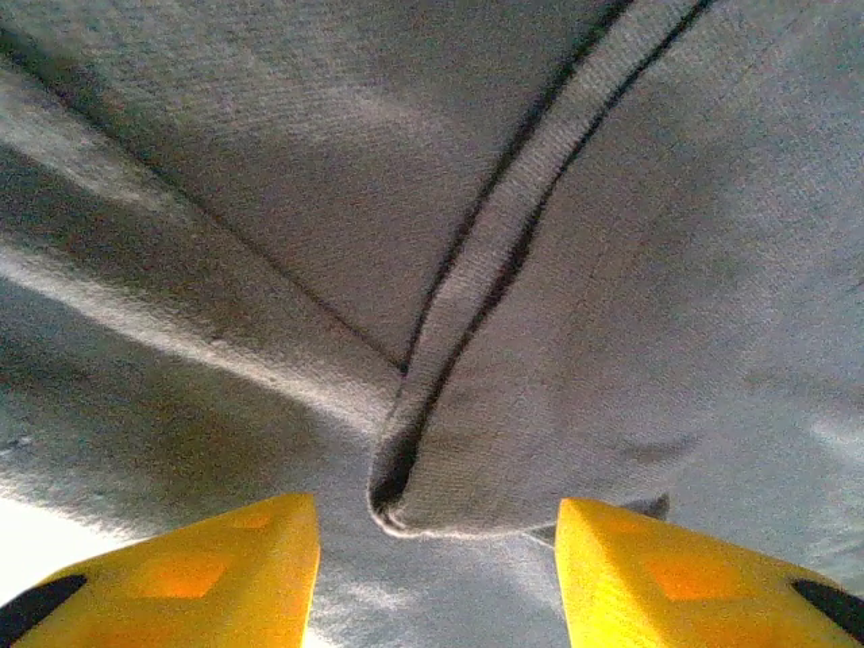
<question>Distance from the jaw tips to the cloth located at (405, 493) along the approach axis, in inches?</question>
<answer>around 0.8 inches</answer>
